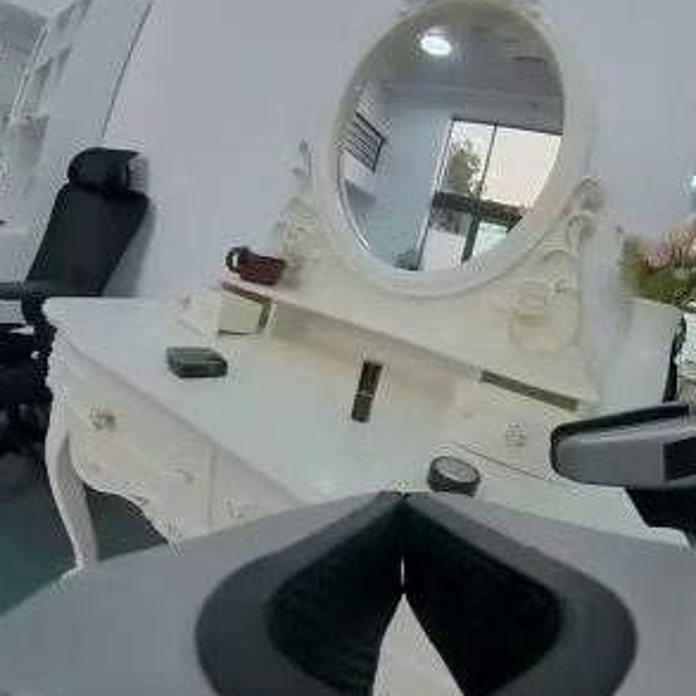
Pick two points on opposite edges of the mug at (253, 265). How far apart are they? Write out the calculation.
Actual size: about 11.7 cm
Edge pixels: (226, 257), (282, 275)
Apparent size = sqrt((282 - 226)^2 + (275 - 257)^2) = 59 px
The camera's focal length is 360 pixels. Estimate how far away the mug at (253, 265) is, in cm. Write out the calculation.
Distance = focal length * actual size / apparent size = 360 * 11.7 / 59 = 71.4 cm
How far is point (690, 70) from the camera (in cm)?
49.0
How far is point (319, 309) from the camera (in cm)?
61.5
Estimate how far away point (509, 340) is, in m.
0.60
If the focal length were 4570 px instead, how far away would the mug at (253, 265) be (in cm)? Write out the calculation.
Distance = focal length * actual size / apparent size = 4570 * 11.7 / 59 = 906.3 cm
